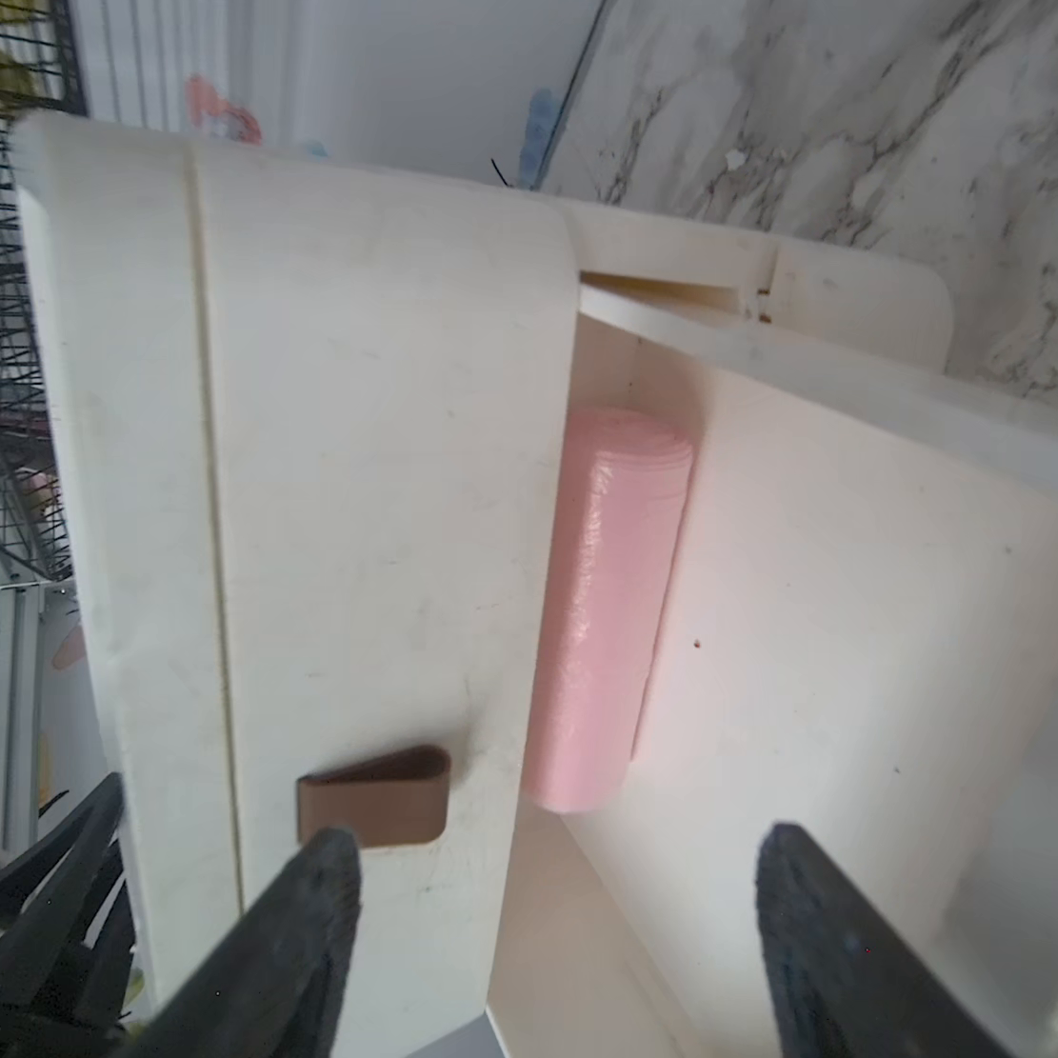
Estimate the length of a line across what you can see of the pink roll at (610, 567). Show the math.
Physical size ≈ 13.4 cm
Edge pixels: (574, 811), (634, 411)
Apparent size = sqrt((634 - 574)^2 + (811 - 411)^2) = 404 px
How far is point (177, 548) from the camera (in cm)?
12.4
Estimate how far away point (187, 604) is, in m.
0.13
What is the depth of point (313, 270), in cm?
12.0
